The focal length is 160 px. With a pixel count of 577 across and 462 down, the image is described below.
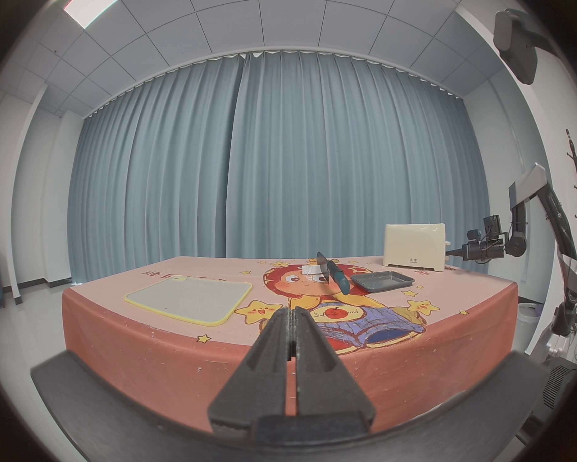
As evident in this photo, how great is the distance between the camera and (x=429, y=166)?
120.9 centimetres

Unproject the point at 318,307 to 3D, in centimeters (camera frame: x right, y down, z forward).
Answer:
(5.7, 14.5, 28.7)

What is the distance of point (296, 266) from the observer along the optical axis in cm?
59.9

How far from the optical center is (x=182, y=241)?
1.24 m

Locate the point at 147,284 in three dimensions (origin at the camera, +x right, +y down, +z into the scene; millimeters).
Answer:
(-375, 145, 334)

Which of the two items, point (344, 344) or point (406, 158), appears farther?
point (406, 158)

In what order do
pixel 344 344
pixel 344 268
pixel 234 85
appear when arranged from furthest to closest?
pixel 234 85 → pixel 344 268 → pixel 344 344

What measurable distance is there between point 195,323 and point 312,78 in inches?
79.22

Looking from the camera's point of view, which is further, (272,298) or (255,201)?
(255,201)

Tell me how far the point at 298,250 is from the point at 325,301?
0.94 metres

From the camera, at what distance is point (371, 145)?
3.991ft

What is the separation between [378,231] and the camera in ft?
4.08

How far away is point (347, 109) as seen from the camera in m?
1.21

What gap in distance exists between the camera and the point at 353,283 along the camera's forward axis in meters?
0.40

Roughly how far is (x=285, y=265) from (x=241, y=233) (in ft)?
2.40

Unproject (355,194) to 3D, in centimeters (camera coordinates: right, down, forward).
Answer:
(53.5, -28.7, 121.9)

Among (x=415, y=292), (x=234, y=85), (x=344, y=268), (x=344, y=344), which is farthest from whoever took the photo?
(x=234, y=85)

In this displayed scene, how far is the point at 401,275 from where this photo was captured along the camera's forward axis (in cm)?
39.5

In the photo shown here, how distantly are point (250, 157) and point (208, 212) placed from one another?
56.5cm

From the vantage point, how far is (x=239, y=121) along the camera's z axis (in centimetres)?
118.6

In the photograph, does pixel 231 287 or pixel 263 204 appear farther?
pixel 263 204

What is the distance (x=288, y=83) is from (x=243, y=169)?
100.1 centimetres

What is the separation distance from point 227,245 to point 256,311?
1.00 meters
